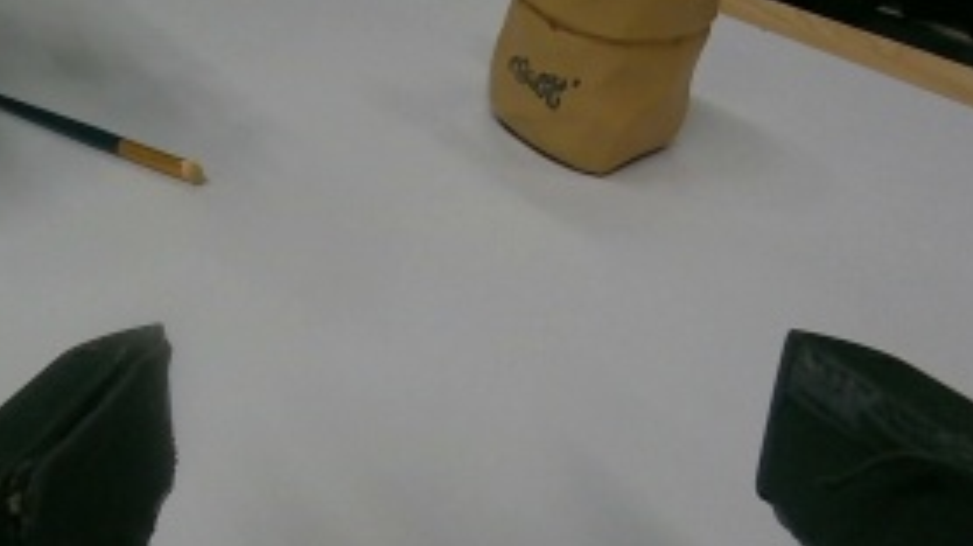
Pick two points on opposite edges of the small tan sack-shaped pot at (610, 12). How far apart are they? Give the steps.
Physical size ≈ 7.4 cm
Opposite edges: (509, 14), (690, 70)
Size in the image = √((690 − 509)² + (70 − 14)²) = 189 px
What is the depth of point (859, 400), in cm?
8.0
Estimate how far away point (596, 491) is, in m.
0.21
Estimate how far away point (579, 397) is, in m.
0.23
